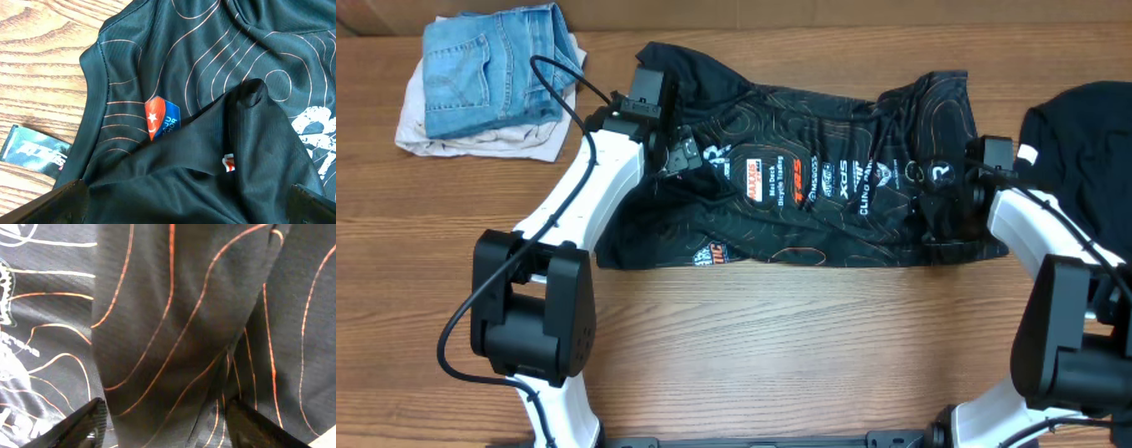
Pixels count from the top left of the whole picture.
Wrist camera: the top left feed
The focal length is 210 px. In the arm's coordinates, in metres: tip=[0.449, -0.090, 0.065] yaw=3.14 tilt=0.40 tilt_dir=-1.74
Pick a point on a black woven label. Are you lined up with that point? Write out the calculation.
Black woven label: at (33, 150)
Going straight down, the gripper lands at: (182, 162)
Offset right in the picture ≈ -0.109 m
Offset up in the picture ≈ 0.004 m
Picture right, in the arm's axes = (cos(yaw), sin(yaw)) = (cos(3.14), sin(3.14)) = (-1.000, 0.002)
Picture up, in the arm's axes = (-sin(yaw), cos(yaw)) = (-0.002, -1.000)
Move = offset right × picture right + offset up × picture up = -0.109 × (-1.000, 0.002) + 0.004 × (-0.002, -1.000) = (0.109, -0.004) m
Goal = tip + move = (0.449, -0.090) + (0.109, -0.004) = (0.558, -0.094) m
Distance to move = √(0.109² + (-0.004)²) = 0.109 m
Lined up (within 0.02 m)? 0.109 ≥ 0.02, so no
